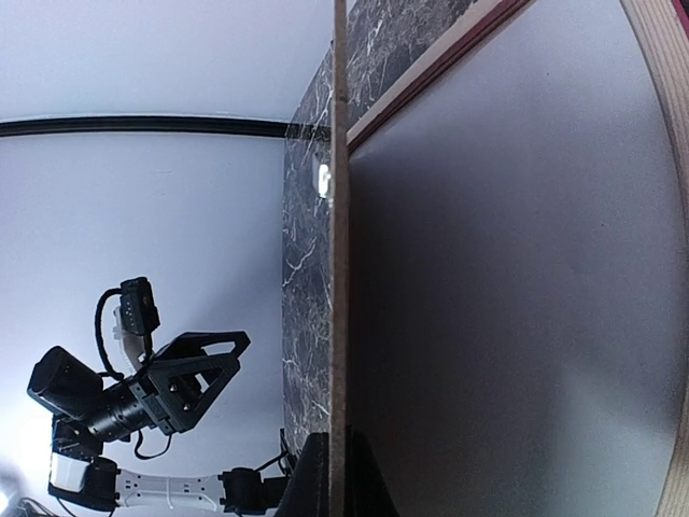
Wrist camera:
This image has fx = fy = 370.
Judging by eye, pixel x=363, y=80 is 357 millimeters from the camera.
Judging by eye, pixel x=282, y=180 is 859 millimeters from the camera.
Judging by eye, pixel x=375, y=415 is 314 millimeters from the camera.
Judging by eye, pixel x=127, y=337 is 311 millimeters from the camera.
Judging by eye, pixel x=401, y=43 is 273 millimeters from the camera.
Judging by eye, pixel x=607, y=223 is 113 millimeters from the camera.
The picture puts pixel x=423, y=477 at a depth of 228 millimeters.
